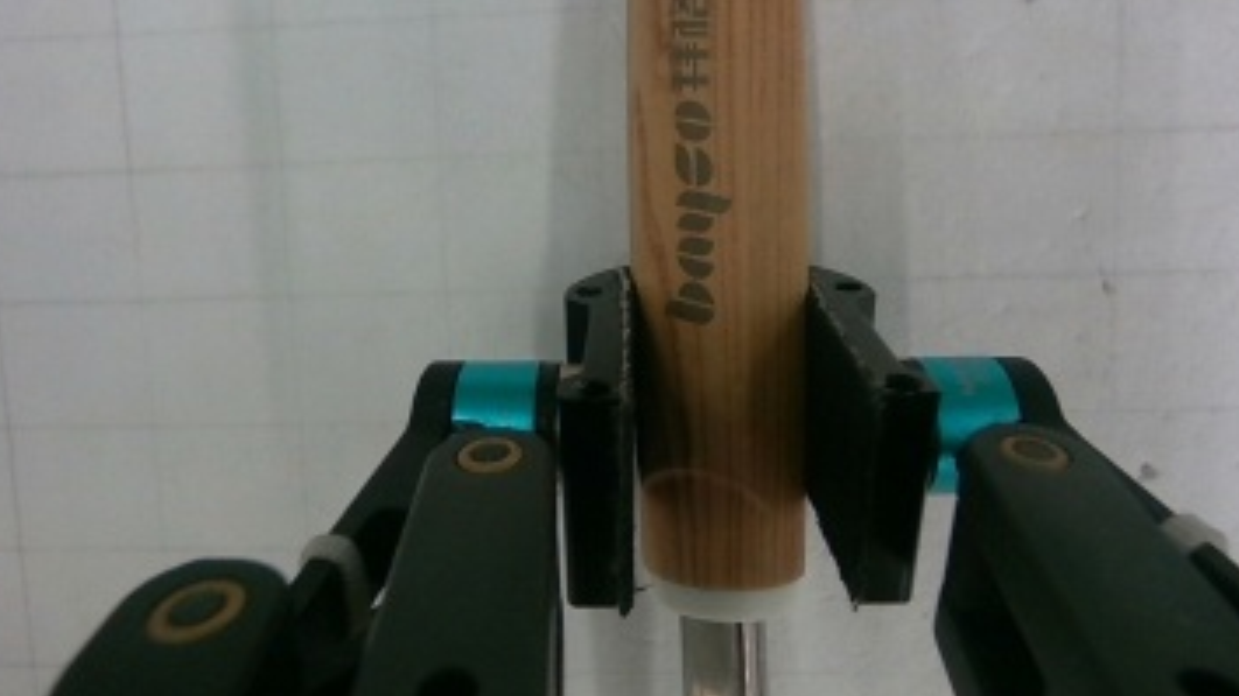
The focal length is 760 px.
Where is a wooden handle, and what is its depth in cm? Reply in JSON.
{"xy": [719, 138], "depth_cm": 8.1}
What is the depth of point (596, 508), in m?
0.068
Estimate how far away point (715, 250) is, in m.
0.082
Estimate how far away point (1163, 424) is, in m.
0.107
